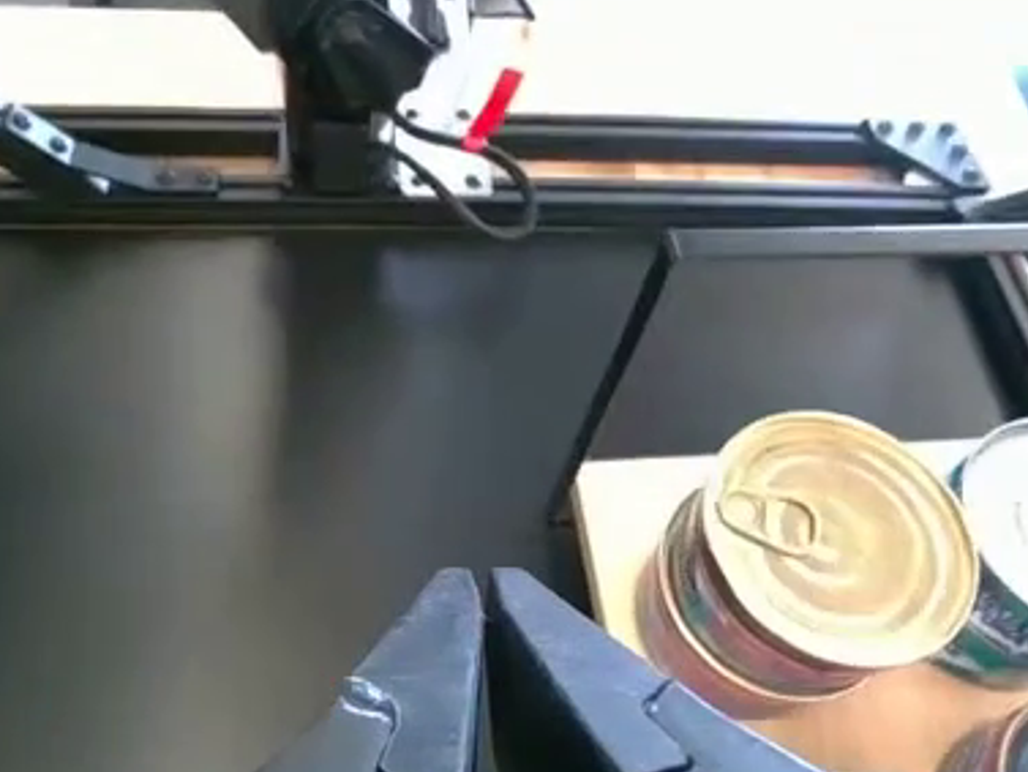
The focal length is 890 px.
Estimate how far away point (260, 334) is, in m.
0.463
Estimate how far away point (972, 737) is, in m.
0.313
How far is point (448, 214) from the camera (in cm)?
50.1
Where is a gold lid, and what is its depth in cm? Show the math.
Position in the image: (833, 514)
Endpoints: (733, 439), (939, 645)
Apparent size = sqrt((939 - 733)^2 + (645 - 439)^2) = 291 px
Physical size: about 8.6 cm
Depth = focal length * physical size / apparent size = 890 * 8.6 / 291 = 26.3 cm
